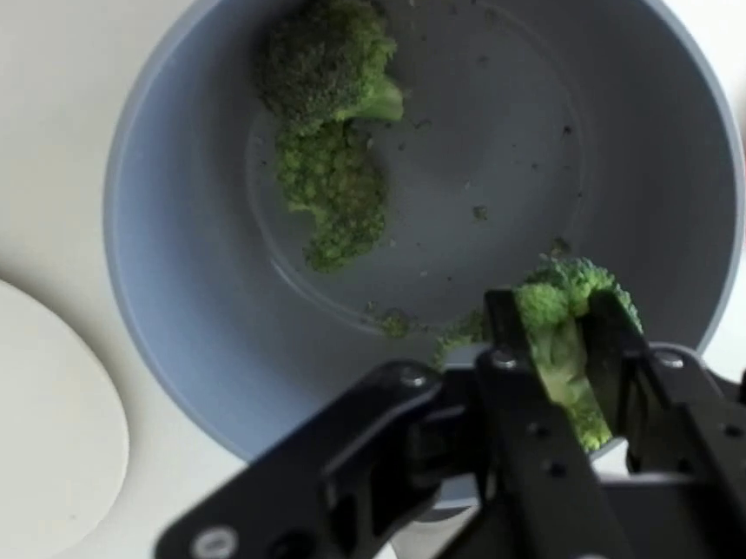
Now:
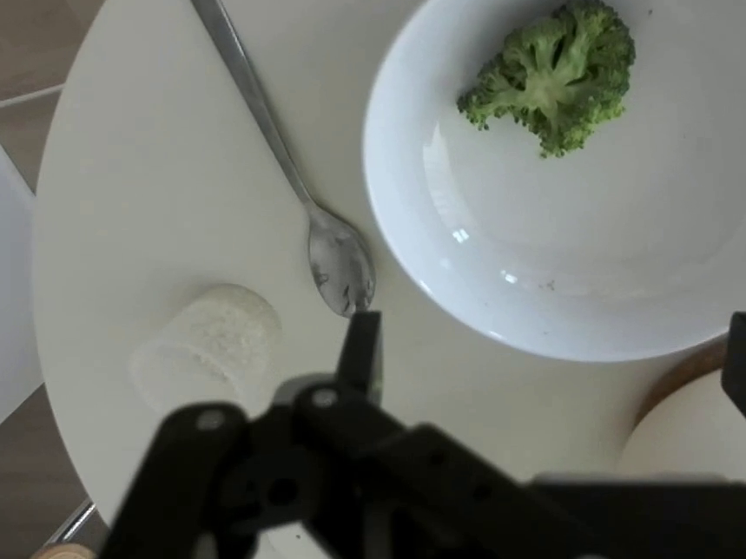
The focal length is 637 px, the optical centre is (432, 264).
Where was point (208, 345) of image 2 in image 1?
out of view
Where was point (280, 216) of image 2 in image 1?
out of view
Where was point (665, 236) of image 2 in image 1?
out of view
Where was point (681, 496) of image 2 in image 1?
on the gripper
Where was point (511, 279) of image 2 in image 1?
out of view
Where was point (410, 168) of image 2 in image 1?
out of view
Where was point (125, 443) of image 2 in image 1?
out of view
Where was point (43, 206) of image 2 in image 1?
out of view
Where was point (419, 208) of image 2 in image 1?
out of view
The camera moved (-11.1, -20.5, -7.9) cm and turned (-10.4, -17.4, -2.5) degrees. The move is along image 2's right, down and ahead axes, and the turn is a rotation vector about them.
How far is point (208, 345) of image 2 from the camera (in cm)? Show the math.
Same point in image 1: out of view, so can't triangulate
Depth: about 35.6 cm
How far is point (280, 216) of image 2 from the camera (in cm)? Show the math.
Same point in image 1: out of view, so can't triangulate
Depth: about 35.9 cm
